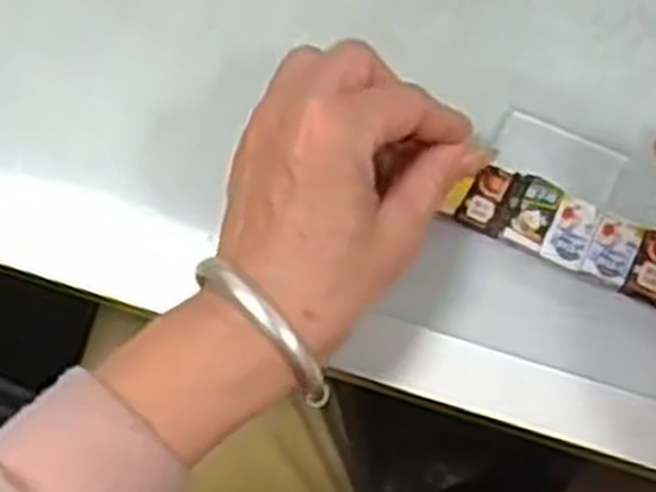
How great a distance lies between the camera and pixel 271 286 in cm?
35.1

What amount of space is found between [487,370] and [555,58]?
128 millimetres

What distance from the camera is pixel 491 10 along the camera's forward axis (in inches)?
17.34

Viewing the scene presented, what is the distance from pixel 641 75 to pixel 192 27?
0.178 m

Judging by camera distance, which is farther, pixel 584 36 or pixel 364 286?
pixel 584 36

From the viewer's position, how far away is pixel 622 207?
409 millimetres

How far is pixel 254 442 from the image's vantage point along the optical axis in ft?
1.634

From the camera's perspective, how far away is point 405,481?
1.009m

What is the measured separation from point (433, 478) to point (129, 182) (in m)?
0.642

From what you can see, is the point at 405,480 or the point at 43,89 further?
the point at 405,480

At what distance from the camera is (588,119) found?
425 mm

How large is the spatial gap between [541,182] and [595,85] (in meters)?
0.048

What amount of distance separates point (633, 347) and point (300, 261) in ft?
0.446

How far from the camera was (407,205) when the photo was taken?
1.234 ft

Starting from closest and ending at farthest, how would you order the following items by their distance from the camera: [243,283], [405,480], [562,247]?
1. [243,283]
2. [562,247]
3. [405,480]

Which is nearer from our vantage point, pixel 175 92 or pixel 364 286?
pixel 364 286

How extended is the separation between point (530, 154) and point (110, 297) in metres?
0.168

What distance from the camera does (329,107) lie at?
354 mm

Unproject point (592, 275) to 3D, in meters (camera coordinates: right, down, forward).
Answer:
(0.098, 0.011, 0.401)

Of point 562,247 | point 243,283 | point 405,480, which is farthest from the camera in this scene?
point 405,480

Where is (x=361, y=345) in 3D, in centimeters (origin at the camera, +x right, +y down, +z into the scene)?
(1.2, 3.6, 40.1)

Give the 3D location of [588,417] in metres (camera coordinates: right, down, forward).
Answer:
(0.095, 0.063, 0.396)

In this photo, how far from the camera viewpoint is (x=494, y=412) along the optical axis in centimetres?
39.9
